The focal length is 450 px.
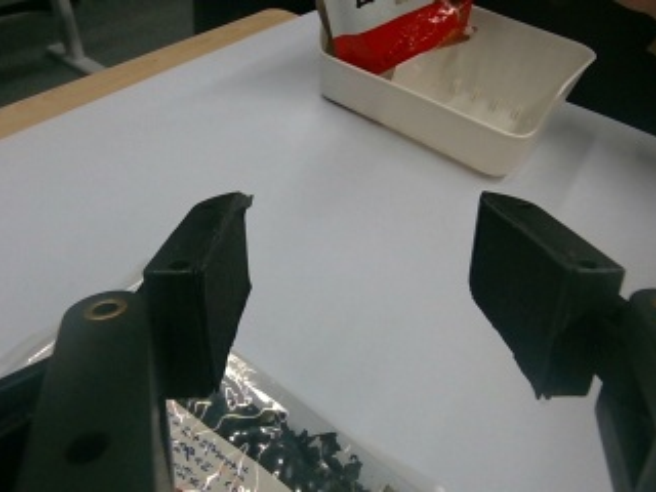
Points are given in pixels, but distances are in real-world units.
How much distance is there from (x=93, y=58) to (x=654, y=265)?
6.396 ft

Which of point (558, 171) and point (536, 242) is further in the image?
point (558, 171)

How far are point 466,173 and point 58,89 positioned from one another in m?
0.416

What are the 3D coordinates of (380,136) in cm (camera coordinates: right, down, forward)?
(5.1, -10.7, 43.4)

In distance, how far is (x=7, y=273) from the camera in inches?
10.72

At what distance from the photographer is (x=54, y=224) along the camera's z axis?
0.999 feet

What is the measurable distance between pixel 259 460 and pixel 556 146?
430 millimetres

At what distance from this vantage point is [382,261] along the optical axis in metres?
0.321

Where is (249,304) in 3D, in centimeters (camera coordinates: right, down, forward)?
(-4.9, 3.7, 28.0)

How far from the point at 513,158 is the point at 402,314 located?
19.0 cm

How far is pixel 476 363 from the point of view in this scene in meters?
0.272

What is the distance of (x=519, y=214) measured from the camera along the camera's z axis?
3.74 inches

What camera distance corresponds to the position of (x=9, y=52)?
66.87 inches

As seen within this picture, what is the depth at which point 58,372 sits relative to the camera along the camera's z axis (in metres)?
0.061

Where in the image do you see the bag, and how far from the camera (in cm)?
[275, 454], 20.5 cm

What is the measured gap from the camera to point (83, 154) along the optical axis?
35.9 centimetres

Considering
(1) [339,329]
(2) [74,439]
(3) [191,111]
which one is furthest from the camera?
(3) [191,111]

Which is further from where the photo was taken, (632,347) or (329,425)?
(329,425)
